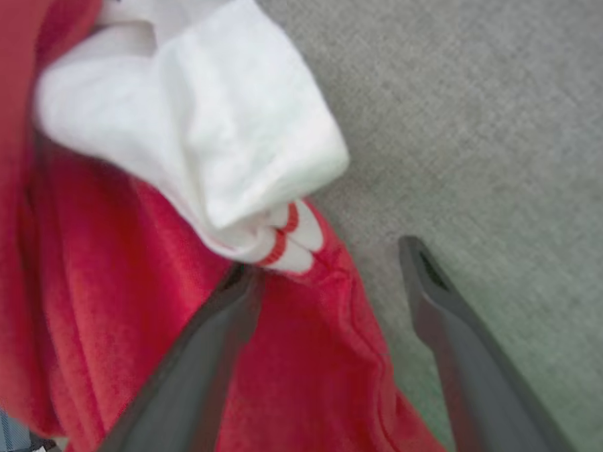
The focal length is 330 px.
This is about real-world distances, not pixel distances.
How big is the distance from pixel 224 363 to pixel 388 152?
0.227 ft

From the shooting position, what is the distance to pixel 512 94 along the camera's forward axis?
0.084m

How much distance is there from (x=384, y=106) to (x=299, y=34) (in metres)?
0.035

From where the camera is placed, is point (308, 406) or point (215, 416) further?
point (308, 406)

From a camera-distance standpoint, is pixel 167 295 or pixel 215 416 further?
pixel 167 295

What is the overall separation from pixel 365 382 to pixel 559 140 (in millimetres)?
85

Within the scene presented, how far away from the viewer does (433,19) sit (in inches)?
3.52

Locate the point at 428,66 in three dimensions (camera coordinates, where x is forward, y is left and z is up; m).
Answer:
(0.090, -0.036, 0.046)

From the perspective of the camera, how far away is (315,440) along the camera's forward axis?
0.301 ft

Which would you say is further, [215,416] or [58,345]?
[58,345]

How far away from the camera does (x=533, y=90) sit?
0.083 m

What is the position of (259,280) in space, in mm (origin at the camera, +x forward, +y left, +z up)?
(90, 11, -15)

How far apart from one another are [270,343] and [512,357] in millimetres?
68

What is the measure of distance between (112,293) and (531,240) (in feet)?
0.384

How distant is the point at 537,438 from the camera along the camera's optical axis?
0.159 feet

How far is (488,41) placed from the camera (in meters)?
0.086

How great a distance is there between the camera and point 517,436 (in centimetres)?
5.0

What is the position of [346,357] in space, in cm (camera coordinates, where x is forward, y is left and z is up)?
(9.1, -1.3, -3.7)

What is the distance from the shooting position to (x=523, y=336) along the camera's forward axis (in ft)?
0.272

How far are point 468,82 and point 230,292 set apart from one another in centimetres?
8.6

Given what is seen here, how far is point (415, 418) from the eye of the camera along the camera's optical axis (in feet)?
0.281
